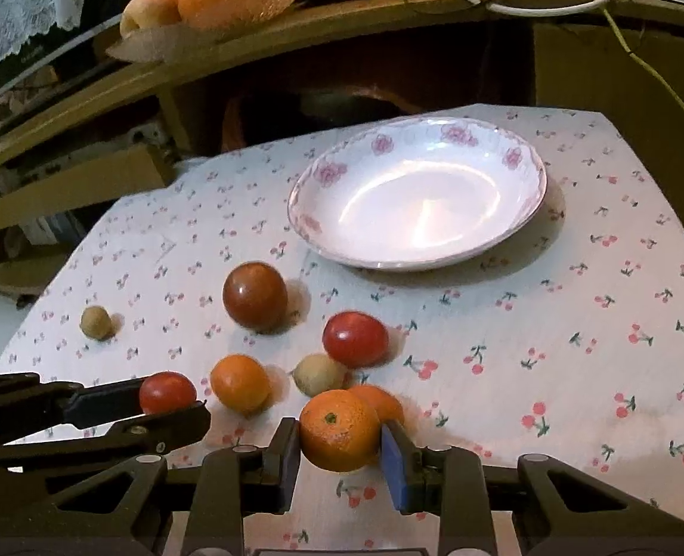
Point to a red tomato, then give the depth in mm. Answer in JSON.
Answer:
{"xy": [355, 339], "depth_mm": 226}

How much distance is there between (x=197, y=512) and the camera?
0.06 m

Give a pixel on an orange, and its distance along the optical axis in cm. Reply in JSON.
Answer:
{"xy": [339, 428], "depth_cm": 12.9}

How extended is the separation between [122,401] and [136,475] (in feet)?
0.42

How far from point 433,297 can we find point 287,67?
390mm

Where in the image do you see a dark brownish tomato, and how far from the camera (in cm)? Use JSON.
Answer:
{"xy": [255, 296], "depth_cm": 25.5}

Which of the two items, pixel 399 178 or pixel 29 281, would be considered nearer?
pixel 399 178

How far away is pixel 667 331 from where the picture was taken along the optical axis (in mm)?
192

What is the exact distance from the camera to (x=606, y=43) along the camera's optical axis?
0.33m

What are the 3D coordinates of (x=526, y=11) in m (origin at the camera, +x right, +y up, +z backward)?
(0.161, 0.241, -0.317)

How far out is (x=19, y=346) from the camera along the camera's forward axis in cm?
33.5

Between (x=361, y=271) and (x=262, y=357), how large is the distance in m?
0.08

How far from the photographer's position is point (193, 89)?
478mm

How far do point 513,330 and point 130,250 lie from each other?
0.34 meters

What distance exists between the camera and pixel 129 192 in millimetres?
496

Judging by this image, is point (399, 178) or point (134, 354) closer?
point (134, 354)

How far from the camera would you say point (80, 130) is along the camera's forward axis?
1.801ft

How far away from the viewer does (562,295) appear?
0.23 meters

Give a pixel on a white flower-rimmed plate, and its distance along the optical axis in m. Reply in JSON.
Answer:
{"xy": [316, 174], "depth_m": 0.343}

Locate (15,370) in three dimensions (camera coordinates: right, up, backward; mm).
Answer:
(-292, -75, -310)

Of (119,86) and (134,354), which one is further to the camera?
(119,86)
